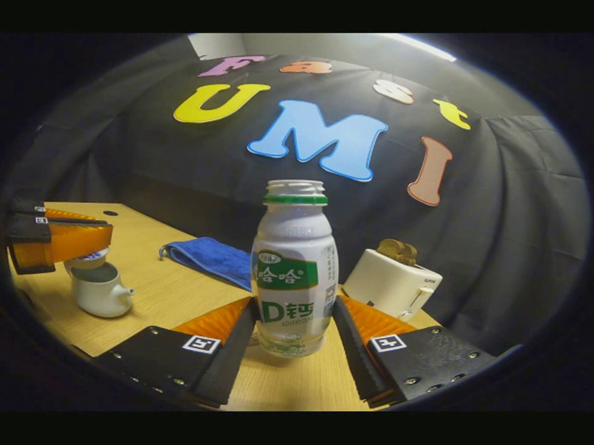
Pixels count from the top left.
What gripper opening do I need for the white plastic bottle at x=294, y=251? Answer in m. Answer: I'd put it at 0.057 metres.
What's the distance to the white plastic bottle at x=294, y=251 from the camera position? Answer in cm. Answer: Somewhere near 10.5 centimetres.
